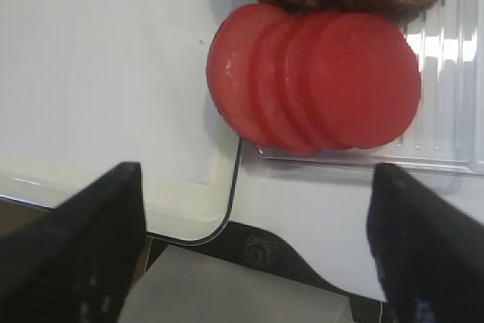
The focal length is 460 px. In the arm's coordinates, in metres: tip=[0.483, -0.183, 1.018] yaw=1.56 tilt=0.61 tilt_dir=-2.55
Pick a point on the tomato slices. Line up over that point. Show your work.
Tomato slices: at (317, 79)
Where the gripper would land: (361, 171)
Offset right in the picture ≈ -0.014 m
Offset up in the picture ≈ 0.051 m
Picture right, in the arm's axes = (cos(yaw), sin(yaw)) = (cos(1.56), sin(1.56)) = (0.011, 1.000)
Picture up, in the arm's axes = (-sin(yaw), cos(yaw)) = (-1.000, 0.011)
Move = offset right * picture right + offset up * picture up = -0.014 * (0.011, 1.000) + 0.051 * (-1.000, 0.011) = (-0.051, -0.013) m
Target = tip + move = (0.483, -0.183) + (-0.051, -0.013) = (0.432, -0.196) m
Distance to move = sqrt((-0.051)^2 + (-0.013)^2) = 0.053 m
Already lined up (within 0.02 m)? 0.053 >= 0.02, so no
